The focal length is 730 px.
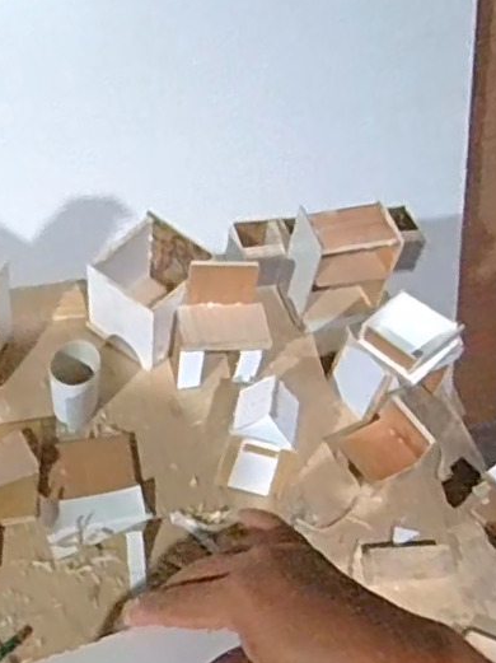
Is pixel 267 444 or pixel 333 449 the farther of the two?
pixel 333 449

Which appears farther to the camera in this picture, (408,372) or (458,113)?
(458,113)

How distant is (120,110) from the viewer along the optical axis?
113.9 centimetres

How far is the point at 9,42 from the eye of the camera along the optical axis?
1.019 metres

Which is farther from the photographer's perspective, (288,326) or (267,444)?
(288,326)

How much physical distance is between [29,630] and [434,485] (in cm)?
35.6

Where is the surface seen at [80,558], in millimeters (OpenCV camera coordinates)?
(-130, 176, 551)

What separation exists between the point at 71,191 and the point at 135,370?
525 millimetres

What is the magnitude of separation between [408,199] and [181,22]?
1.594 ft

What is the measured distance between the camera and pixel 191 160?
3.875 ft

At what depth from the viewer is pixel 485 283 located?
5.847 ft

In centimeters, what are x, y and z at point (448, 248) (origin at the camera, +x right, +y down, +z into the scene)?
(35.4, -14.5, 134.9)

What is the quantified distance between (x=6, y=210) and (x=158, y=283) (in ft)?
1.422

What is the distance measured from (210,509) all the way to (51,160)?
2.269ft

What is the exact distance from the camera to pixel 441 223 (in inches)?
52.45

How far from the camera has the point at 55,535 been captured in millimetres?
559

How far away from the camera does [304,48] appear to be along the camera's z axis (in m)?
1.197

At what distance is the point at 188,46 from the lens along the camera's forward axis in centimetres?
114.2

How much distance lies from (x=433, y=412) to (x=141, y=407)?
27.1cm

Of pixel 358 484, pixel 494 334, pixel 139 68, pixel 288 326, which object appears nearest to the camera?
pixel 358 484

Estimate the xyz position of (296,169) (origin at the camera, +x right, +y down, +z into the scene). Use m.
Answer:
(0.078, -0.261, 1.220)

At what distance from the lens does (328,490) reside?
633 mm

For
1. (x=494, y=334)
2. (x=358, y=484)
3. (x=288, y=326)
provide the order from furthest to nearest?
1. (x=494, y=334)
2. (x=288, y=326)
3. (x=358, y=484)
